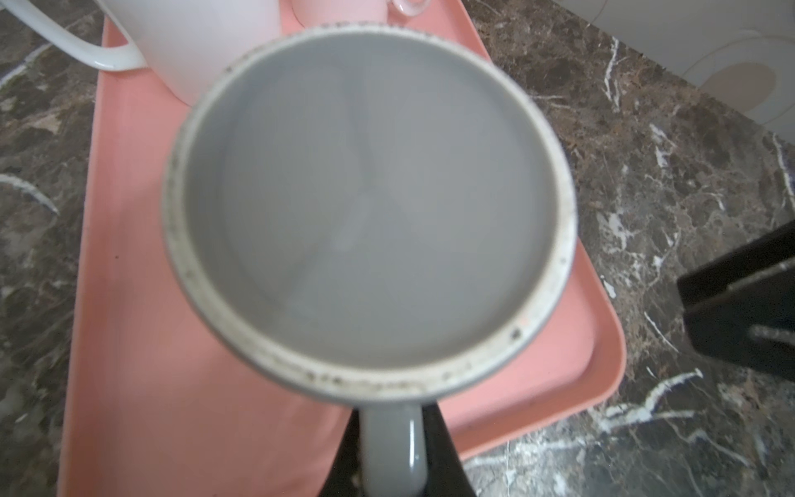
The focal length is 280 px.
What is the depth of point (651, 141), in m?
0.239
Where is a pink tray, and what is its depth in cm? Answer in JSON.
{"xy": [178, 423], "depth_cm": 12.6}
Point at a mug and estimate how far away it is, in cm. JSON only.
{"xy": [186, 38], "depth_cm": 14.1}
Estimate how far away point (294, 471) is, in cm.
12.6
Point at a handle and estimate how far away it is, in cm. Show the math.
Location: (393, 432)
Endpoints: (360, 453), (425, 449)
Size in pixels = sqrt((425 - 360)^2 + (453 - 449)^2) = 65 px
Real size ≈ 1.4 cm
Depth = focal length * real size / size in pixels = 280 * 1.4 / 65 = 6.0 cm
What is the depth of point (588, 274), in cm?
17.1
